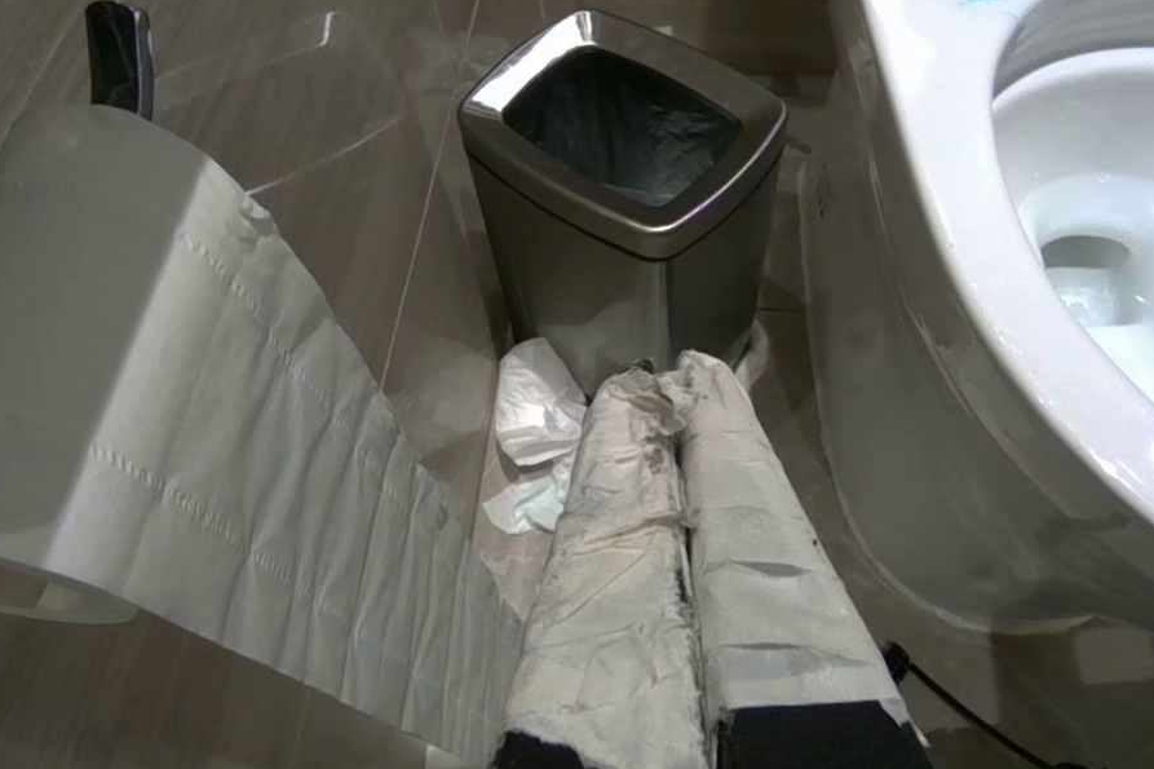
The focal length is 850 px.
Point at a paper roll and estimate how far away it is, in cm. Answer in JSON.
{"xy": [4, 381], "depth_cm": 16.9}
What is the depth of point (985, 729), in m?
0.74
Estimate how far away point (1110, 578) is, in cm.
43.6
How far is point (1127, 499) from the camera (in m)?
0.35
